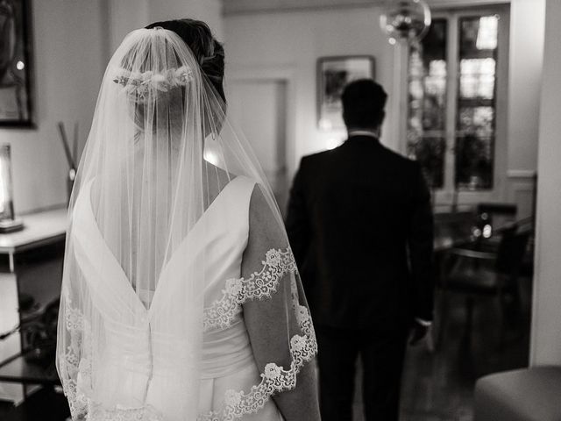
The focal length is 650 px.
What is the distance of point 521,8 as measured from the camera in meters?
7.36

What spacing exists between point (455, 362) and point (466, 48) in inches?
189

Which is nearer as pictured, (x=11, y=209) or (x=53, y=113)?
(x=11, y=209)

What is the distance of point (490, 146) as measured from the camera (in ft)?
25.8

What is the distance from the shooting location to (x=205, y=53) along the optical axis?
1339 mm

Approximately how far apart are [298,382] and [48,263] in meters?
2.25

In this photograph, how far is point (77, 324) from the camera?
1.49m

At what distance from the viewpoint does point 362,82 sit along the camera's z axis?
238 cm

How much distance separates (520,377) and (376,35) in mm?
5603

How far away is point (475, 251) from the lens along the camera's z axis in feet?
16.3

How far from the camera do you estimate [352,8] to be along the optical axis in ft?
25.1

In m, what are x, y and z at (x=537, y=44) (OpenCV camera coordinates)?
(2.91, -1.88, 7.34)

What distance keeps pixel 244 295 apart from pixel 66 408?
2037 mm

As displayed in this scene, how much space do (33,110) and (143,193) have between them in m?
2.68

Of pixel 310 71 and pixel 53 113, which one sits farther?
pixel 310 71

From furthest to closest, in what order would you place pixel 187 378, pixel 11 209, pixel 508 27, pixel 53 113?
pixel 508 27 > pixel 53 113 > pixel 11 209 > pixel 187 378

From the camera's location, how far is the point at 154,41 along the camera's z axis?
4.18 feet

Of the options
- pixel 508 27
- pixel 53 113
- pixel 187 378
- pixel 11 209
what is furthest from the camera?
pixel 508 27

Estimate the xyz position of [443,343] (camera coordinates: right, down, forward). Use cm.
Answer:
(115, 94, 457)

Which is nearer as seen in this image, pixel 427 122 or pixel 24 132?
pixel 24 132

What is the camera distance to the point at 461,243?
471cm

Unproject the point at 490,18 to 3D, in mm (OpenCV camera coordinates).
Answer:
(2475, -2258, 7652)

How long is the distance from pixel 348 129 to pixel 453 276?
2.38m
